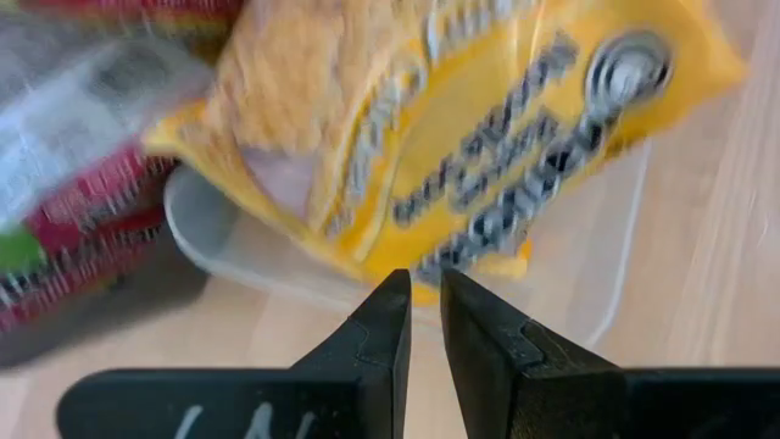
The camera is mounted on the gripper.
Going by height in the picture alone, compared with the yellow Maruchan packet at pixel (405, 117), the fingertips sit lower.
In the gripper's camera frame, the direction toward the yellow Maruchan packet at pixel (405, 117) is up.
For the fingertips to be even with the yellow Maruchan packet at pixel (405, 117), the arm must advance 1.3 in.
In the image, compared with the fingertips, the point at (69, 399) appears lower.
